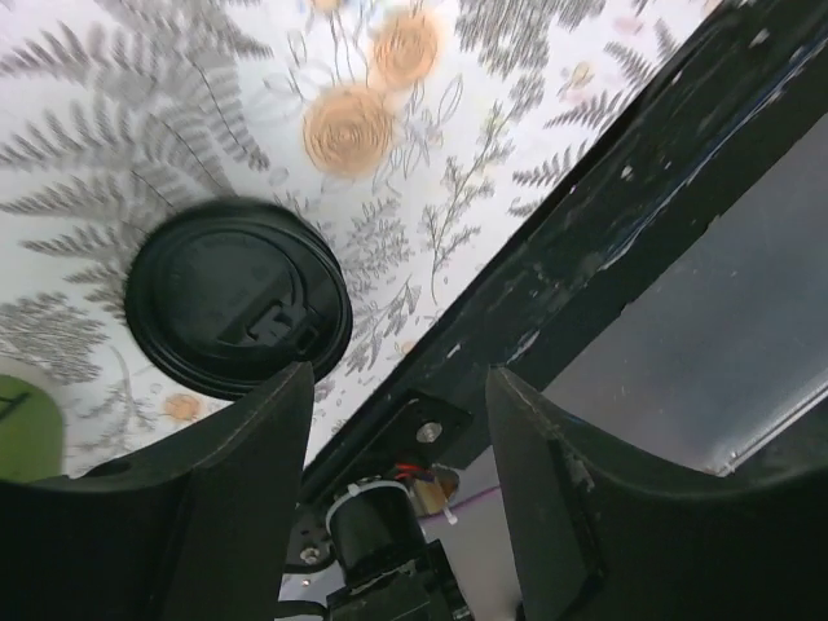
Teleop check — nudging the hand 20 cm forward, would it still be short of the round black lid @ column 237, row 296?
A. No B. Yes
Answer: A
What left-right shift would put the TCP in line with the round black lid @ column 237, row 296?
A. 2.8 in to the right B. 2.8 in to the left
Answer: B
